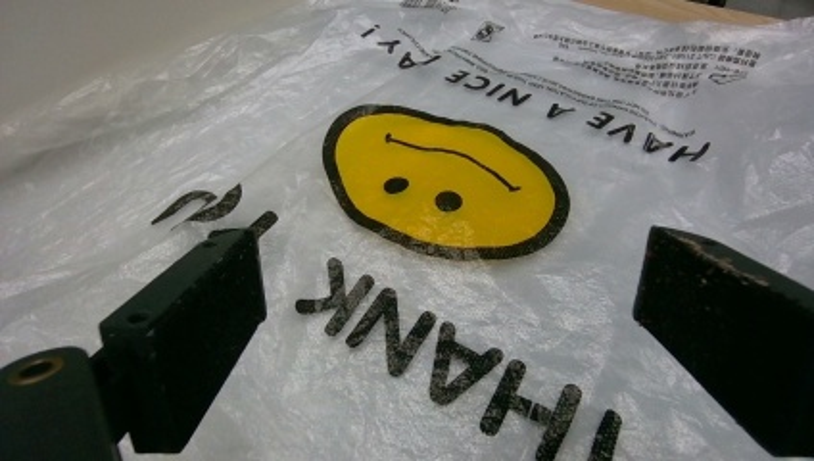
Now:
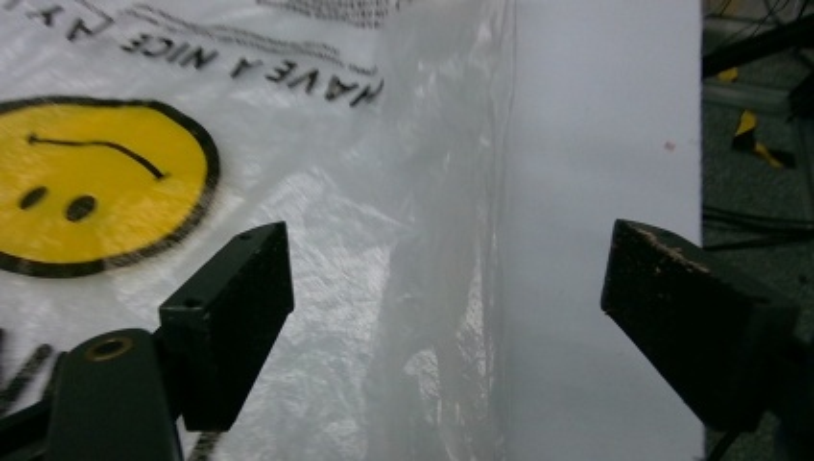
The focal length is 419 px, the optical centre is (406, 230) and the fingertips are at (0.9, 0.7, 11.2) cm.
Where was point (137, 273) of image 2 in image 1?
[504, 267]
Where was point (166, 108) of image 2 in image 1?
[499, 133]
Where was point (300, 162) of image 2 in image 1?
[640, 199]
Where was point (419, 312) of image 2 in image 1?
out of view
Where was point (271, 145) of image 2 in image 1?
[605, 180]
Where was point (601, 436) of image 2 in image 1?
out of view
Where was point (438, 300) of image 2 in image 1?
out of view
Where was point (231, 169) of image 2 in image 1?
[574, 194]
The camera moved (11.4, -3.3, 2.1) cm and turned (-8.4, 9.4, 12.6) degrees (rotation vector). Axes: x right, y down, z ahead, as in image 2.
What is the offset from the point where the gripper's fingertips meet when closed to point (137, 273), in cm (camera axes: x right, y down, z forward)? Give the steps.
In image 1: (504, 267)
Lens distortion: small
Corrected for the turn = (504, 267) rotated by (8.4, -9.4, -12.6) degrees = (433, 191)
Parallax in x = 433 − 137 = 296 px
Pixels from centre = 433 − 406 = 27 px
Depth = (focal length × move right − pixels from centre × move ahead) / parallax = (419 × 11.4 − 27 × 2.1) / 296 = (4776.6 − 56.7) / 296 = 4719.9 / 296 = 15.9 cm
Right of the camera = (x − centre x) × depth / focal length = (137 − 406) × 15.9 / 419 = -10.2 cm
Down from the camera = (y − centre y) × depth / focal length = (273 − 230) × 15.9 / 419 = 1.6 cm
From the fingertips = (right, down, depth) − fingertips = (-10.2, 1.6, 15.9) − (0.9, 0.7, 11.2) = (-11.1, 0.9, 4.7) cm
Would closing now pinch that exact spot? no
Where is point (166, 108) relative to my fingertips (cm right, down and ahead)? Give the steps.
In image 1: (499, 133)
Lens distortion: small
Corrected for the turn = (499, 133) rotated by (8.4, -9.4, -12.6) degrees = (401, 57)
Parallax in x = 401 − 166 = 235 px
Pixels from centre = 401 − 406 = -5 px
Depth = (focal length × move right − pixels from centre × move ahead) / parallax = (419 × 11.4 − (-5) × 2.1) / 235 = (4776.6 − (-10.5)) / 235 = 4787.1 / 235 = 20.4 cm
Right of the camera = (x − centre x) × depth / focal length = (166 − 406) × 20.4 / 419 = -11.7 cm
Down from the camera = (y − centre y) × depth / focal length = (108 − 230) × 20.4 / 419 = -5.9 cm
From the fingertips = (right, down, depth) − fingertips = (-11.7, -5.9, 20.4) − (0.9, 0.7, 11.2) = (-12.6, -6.6, 9.2) cm
Would closing now pinch that exact spot? no
